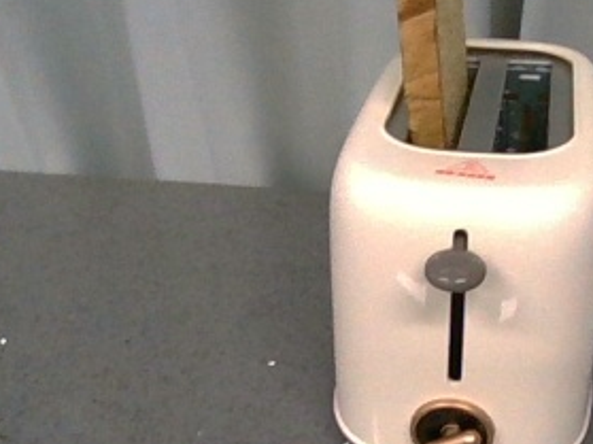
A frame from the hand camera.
How far are the cream toaster at (472, 309) and the bread slice at (430, 32) from each other? No need to be exact. 13cm.
How far are the spot at (404, 90) and the spot at (243, 279) from each other? No need to be exact. 22cm.
How far are the spot at (145, 262) and the spot at (362, 115) from each other? No need to be exact. 28cm.
How far are the spot at (555, 336) and the spot at (583, 351) from each other? No need to be exact. 3cm.
the spot at (52, 289) further from lens than the cream toaster at (472, 309) Yep.
How much distance separates the camera from the bread slice at (430, 32)? No need to be exact. 39cm.
